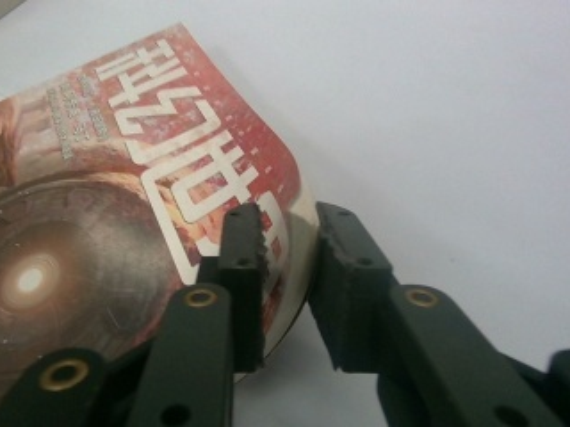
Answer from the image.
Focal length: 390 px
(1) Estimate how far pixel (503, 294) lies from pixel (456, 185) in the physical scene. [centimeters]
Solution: 4.7
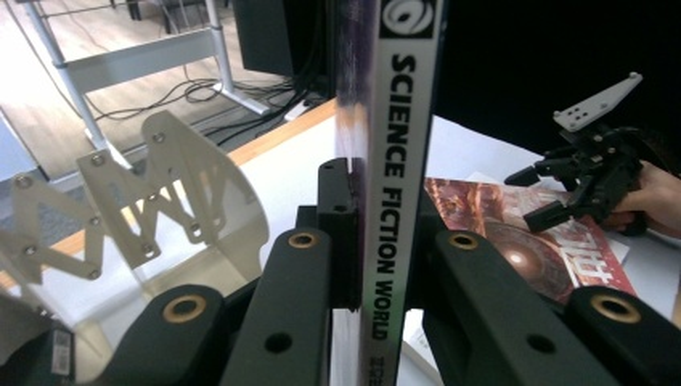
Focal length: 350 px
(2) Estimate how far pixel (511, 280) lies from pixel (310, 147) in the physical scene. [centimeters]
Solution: 50.2
